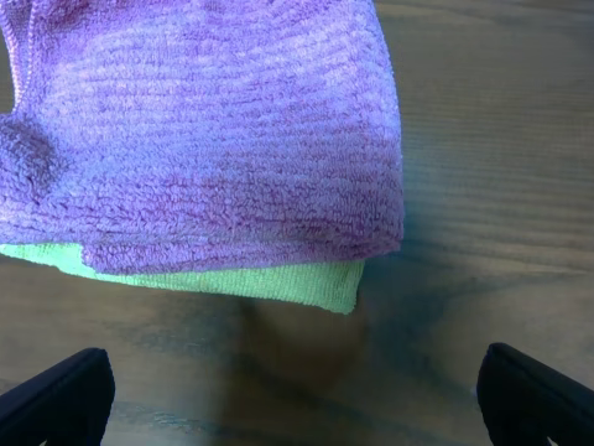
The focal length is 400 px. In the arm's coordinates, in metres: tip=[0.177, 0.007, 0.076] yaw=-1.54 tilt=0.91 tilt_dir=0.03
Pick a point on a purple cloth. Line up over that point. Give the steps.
Purple cloth: pixel (189, 153)
Spot straight below the gripper: (283, 391)
Offset right in the picture ≈ -0.035 m
Offset up in the picture ≈ 0.076 m
Picture right, in the arm's axes = (cos(yaw), sin(yaw)) = (cos(-1.54), sin(-1.54)) = (0.031, -1.000)
Picture up, in the arm's axes = (-sin(yaw), cos(yaw)) = (1.000, 0.031)
Move = offset right * picture right + offset up * picture up = -0.035 * (0.031, -1.000) + 0.076 * (1.000, 0.031) = (0.075, 0.037) m
Goal = tip + move = (0.177, 0.007) + (0.075, 0.037) = (0.252, 0.044) m
Distance to move = sqrt(0.075^2 + 0.037^2) = 0.084 m
Lined up to begin with (within 0.02 m)? 0.084 >= 0.02, so no
